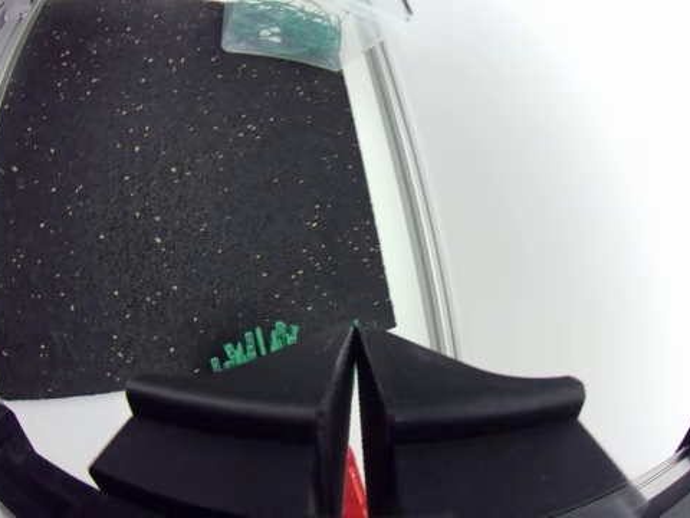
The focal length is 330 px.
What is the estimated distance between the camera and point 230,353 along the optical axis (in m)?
0.289

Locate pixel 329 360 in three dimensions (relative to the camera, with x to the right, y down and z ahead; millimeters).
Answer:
(-3, 22, 67)

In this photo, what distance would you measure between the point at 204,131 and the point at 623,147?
0.557 metres

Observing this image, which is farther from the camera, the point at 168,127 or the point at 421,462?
the point at 168,127

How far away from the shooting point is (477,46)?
438 mm

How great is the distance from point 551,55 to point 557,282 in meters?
0.340

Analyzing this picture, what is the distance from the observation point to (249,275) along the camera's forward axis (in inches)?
15.64

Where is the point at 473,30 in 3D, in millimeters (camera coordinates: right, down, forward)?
(222, -397, 436)

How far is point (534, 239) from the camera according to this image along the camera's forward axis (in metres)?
0.427

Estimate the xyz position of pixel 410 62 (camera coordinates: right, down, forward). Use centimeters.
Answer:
(13.1, -40.0, 57.2)

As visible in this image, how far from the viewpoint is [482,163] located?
19.03 inches

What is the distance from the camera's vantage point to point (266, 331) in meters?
0.397

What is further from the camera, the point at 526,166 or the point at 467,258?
the point at 467,258

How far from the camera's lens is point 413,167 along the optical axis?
0.567 metres

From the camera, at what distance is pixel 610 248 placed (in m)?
0.327

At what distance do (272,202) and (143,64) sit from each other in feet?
0.956

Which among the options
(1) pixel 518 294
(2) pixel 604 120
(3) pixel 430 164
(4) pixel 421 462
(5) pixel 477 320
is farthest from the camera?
(3) pixel 430 164

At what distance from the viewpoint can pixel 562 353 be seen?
39.7 centimetres

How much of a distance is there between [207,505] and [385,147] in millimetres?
615

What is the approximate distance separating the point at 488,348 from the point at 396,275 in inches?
8.19

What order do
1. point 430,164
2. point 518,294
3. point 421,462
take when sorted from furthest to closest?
point 430,164 → point 518,294 → point 421,462

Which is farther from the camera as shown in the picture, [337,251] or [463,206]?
[463,206]

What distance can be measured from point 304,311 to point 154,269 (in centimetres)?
20.0
